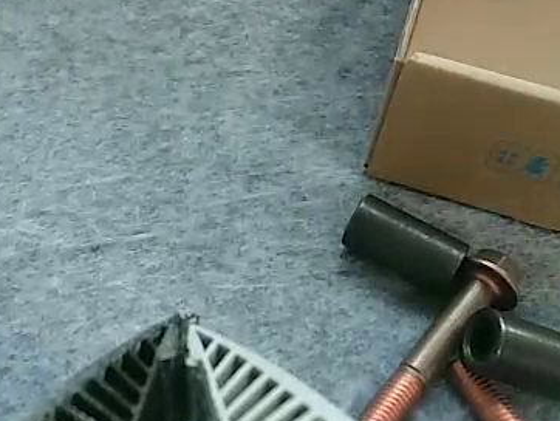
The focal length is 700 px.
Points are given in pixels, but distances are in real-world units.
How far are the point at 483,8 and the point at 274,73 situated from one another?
9.1 centimetres

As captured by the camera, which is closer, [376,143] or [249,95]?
[376,143]

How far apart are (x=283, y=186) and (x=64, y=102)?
86 mm

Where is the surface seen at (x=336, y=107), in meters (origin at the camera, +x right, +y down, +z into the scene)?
(0.020, -0.037, 0.255)

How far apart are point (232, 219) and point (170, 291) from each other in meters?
0.033

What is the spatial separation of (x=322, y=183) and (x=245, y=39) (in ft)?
0.247

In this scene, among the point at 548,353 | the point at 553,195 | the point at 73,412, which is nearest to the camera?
the point at 73,412

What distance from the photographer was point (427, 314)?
20.7 cm

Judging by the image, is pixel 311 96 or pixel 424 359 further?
pixel 311 96

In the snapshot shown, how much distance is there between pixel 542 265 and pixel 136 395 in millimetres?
153

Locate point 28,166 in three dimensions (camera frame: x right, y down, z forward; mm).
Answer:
(-84, -15, 230)

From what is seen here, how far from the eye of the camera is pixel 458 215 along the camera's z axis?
230 millimetres

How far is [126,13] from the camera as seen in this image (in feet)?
0.915

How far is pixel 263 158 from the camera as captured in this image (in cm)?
23.8

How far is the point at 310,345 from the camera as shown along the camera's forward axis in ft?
0.650

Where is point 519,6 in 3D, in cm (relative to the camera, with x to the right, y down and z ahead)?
(9.5, -8.1, 29.1)

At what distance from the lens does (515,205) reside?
224 millimetres

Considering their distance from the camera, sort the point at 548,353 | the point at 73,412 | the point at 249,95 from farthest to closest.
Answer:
the point at 249,95 > the point at 548,353 > the point at 73,412

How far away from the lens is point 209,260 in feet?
0.698

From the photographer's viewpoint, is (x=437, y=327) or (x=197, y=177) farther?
(x=197, y=177)

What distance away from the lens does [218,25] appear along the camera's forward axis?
277mm

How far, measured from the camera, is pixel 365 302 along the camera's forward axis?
208 millimetres

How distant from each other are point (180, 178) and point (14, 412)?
0.295ft
